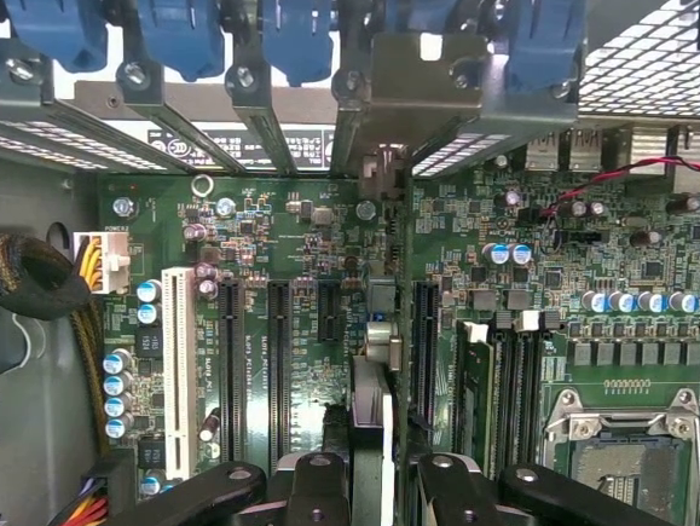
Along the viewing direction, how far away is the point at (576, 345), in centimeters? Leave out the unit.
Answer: 20.9
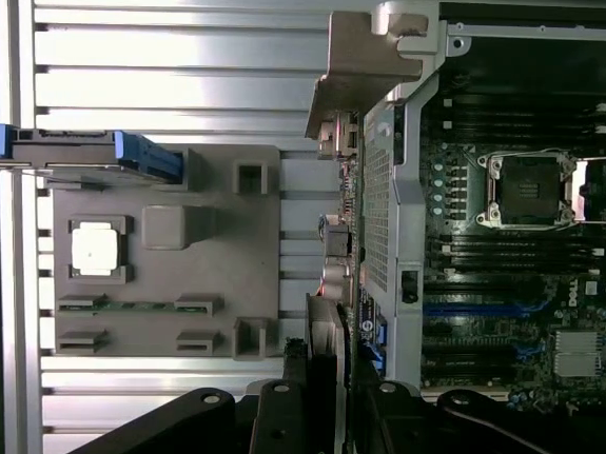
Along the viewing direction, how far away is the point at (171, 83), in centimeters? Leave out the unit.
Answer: 40.6
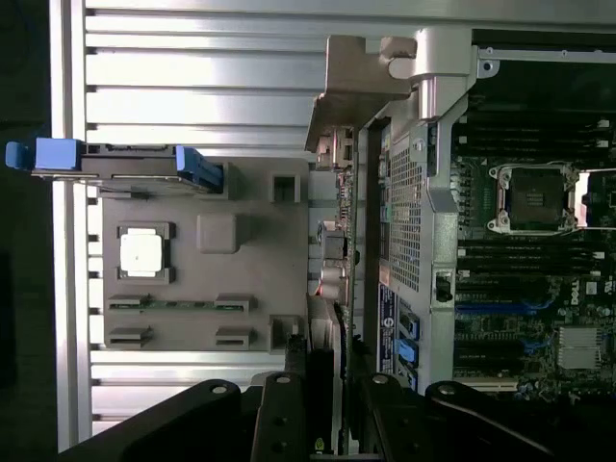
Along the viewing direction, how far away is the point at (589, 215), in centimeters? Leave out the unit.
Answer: 41.7
